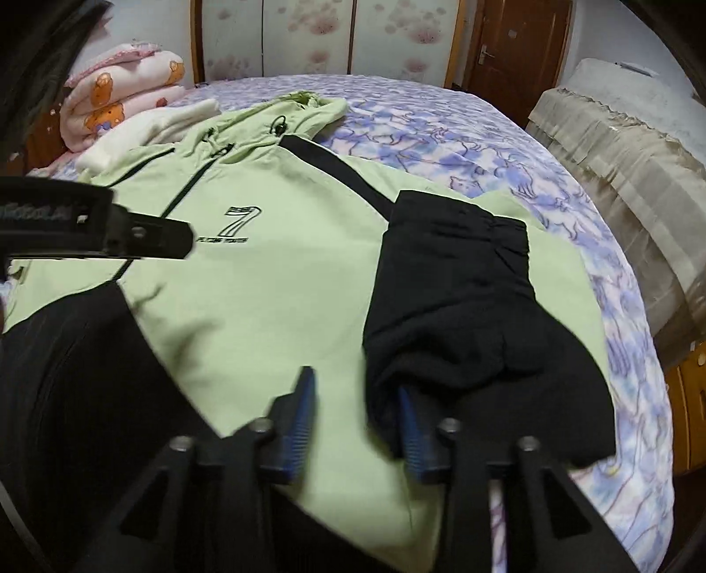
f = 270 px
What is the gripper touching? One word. Sleeve
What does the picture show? A gripper is working on a pale green and black jacket laid out on a bed with a purple, white and blue patterned cover.
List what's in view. Jacket, bed, folded bedding, wardrobe, door, gripper
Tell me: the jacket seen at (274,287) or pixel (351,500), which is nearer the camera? pixel (351,500)
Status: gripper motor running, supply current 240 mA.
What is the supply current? The supply current is 240 mA.
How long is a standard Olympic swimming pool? An Olympic swimming pool is 50 metres long.
